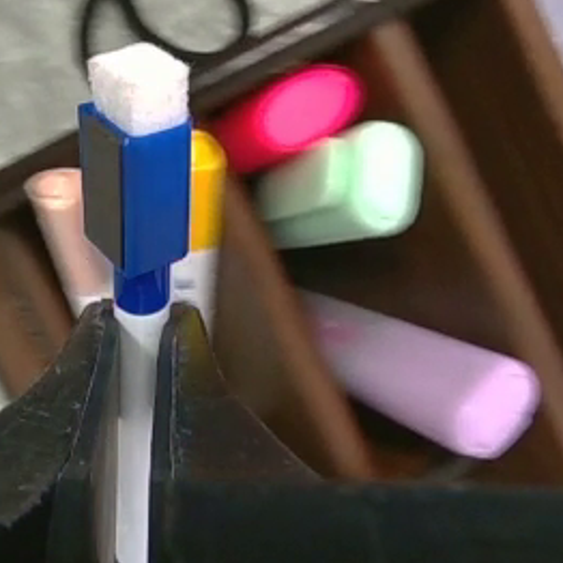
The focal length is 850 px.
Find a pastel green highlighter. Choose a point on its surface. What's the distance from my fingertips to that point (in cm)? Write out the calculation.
Where the fingertips would meet: pixel (142, 324), depth ≈ 14.9 cm
Pastel green highlighter: pixel (351, 190), depth ≈ 17.3 cm
Ahead = object depth - fingertip depth = 17.3 - 14.9 = 2.4 cm
Right of the fingertips ≈ 4.2 cm
Down from the fingertips ≈ -2.4 cm
Distance = √(ahead² + right² + down²) = √(2.4² + 4.2² + (-2.4)²) = 5.4 cm
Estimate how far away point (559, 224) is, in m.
0.201
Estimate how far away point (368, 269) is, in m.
0.216
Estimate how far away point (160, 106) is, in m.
0.109
